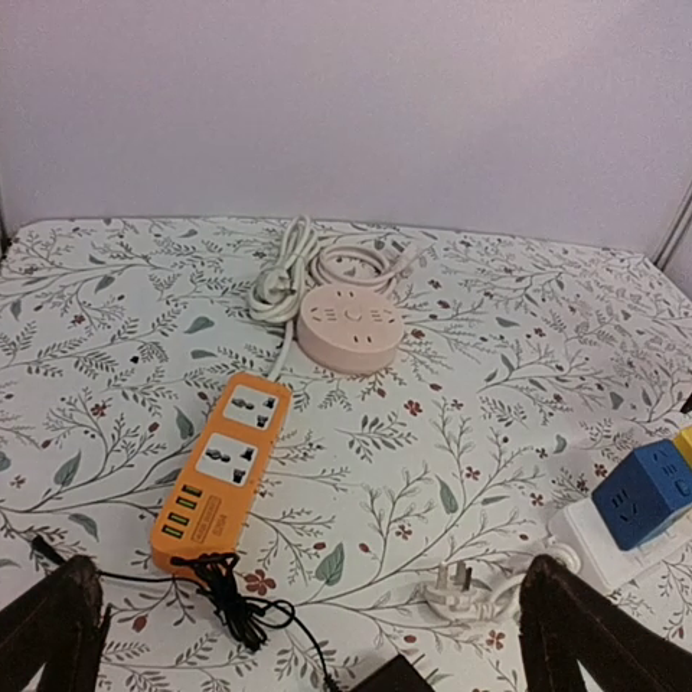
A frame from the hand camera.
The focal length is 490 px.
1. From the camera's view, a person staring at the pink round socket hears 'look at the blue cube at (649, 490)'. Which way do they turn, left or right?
right
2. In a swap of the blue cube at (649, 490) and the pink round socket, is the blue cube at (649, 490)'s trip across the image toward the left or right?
left
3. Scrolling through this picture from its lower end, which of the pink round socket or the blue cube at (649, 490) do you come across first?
the blue cube
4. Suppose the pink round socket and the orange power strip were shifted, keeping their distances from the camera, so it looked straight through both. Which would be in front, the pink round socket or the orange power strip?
the orange power strip
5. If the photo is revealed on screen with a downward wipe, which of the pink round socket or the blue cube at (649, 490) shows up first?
the pink round socket
